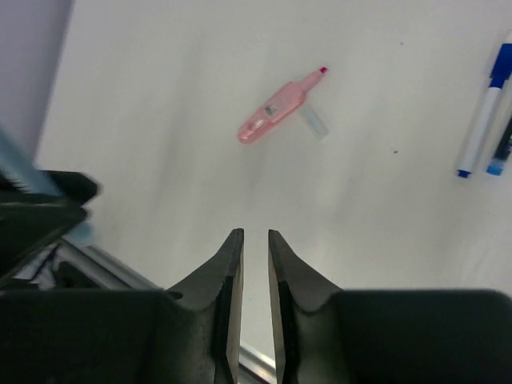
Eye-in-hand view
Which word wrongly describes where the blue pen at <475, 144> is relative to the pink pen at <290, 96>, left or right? left
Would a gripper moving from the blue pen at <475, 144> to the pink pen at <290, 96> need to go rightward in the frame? no
